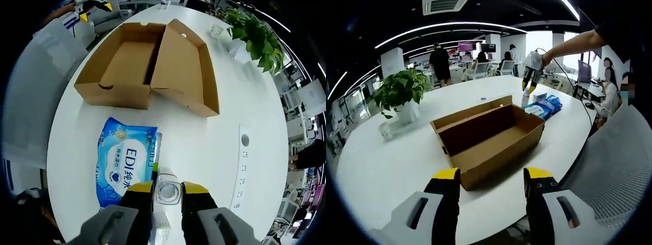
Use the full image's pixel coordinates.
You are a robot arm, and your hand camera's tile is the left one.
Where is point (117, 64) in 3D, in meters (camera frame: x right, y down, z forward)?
(-0.148, -0.196, 0.250)

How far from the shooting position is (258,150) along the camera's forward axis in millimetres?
283

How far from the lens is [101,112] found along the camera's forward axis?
218 mm

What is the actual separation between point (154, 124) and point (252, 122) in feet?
1.14

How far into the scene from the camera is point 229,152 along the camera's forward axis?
256 mm

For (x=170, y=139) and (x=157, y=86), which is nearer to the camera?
(x=157, y=86)

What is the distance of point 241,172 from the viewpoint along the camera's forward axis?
0.825 ft

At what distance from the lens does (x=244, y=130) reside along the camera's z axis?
285mm

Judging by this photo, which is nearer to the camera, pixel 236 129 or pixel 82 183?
pixel 82 183

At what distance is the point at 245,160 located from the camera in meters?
0.26

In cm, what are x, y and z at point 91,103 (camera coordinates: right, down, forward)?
(-18.1, -6.7, 20.4)

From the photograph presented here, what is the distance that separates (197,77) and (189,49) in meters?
0.11

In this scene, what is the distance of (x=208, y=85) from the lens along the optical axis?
25.2cm

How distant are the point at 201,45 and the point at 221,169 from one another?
420mm

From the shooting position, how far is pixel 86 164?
0.610 feet

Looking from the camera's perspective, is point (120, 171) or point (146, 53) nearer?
point (120, 171)

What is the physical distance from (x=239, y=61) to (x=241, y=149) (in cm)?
46.8
